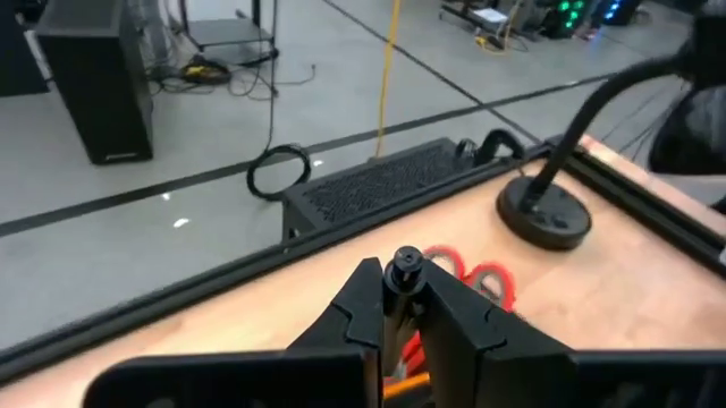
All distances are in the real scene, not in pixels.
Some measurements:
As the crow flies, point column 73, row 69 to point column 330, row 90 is 5 feet.
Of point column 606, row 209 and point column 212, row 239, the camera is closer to point column 606, row 209.
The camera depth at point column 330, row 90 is 9 feet.
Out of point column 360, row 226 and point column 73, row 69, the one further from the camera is point column 73, row 69.
